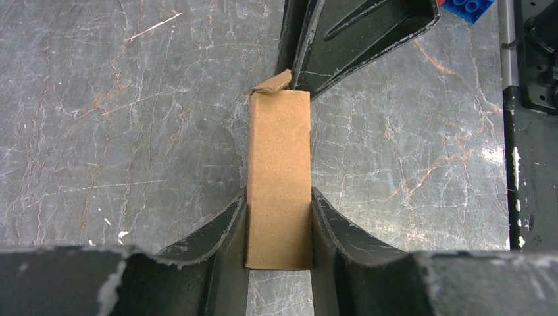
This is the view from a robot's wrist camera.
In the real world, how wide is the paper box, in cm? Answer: 2.7
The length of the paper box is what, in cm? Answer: 9.0
